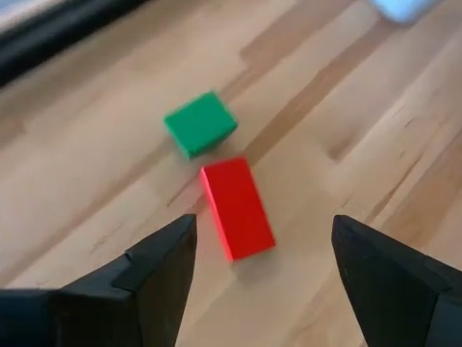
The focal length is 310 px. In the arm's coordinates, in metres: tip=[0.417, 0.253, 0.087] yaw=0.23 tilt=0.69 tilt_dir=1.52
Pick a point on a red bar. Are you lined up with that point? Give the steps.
Red bar: at (237, 209)
Going straight down, the gripper lands at: (228, 249)
Error right in the picture: about 0.005 m
Error up in the picture: about 0.025 m
Picture right, in the arm's axes = (cos(yaw), sin(yaw)) = (cos(0.23), sin(0.23)) = (0.974, 0.228)
Picture up, in the arm's axes = (-sin(yaw), cos(yaw)) = (-0.228, 0.974)
Move = error right * picture right + error up * picture up = 0.005 * (0.974, 0.228) + 0.025 * (-0.228, 0.974) = (-0.001, 0.025) m
New position = tip + move = (0.417, 0.253) + (-0.001, 0.025) = (0.416, 0.278) m
Length of the move = sqrt((-0.001)^2 + 0.025^2) = 0.025 m
Lined up (within 0.02 m)? 0.025 >= 0.02, so no
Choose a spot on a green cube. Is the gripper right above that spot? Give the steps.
Green cube: at (199, 123)
Going straight down, the gripper lands at: (228, 249)
Error right in the picture: about -0.021 m
Error up in the picture: about 0.076 m
Picture right, in the arm's axes = (cos(yaw), sin(yaw)) = (cos(0.23), sin(0.23)) = (0.974, 0.228)
Picture up, in the arm's axes = (-sin(yaw), cos(yaw)) = (-0.228, 0.974)
Move = error right * picture right + error up * picture up = -0.021 * (0.974, 0.228) + 0.076 * (-0.228, 0.974) = (-0.038, 0.069) m
New position = tip + move = (0.417, 0.253) + (-0.038, 0.069) = (0.379, 0.322) m
Length of the move = sqrt((-0.038)^2 + 0.069^2) = 0.079 m
Lined up (within 0.02 m)? 0.079 >= 0.02, so no
